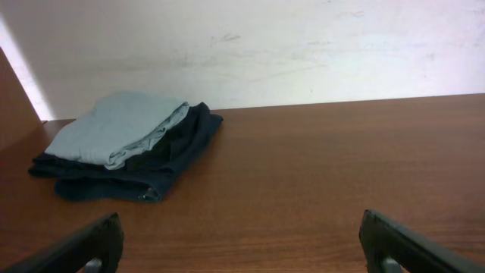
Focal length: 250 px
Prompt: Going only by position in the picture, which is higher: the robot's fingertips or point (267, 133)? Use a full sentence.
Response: In the picture, point (267, 133) appears higher than the robot's fingertips.

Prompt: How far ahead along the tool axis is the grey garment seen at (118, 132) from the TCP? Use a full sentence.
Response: Counting only the direction the gripper points, the grey garment seen at (118, 132) is ahead of the jaw tips by 30.2 cm.

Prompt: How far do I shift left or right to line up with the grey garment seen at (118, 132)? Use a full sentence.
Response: The side offset from the fingertips to the grey garment seen at (118, 132) works out to 20.9 cm to the left.

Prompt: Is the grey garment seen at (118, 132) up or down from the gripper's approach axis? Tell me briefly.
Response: Move the gripper down.

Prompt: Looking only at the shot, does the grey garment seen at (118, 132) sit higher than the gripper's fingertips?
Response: Yes.

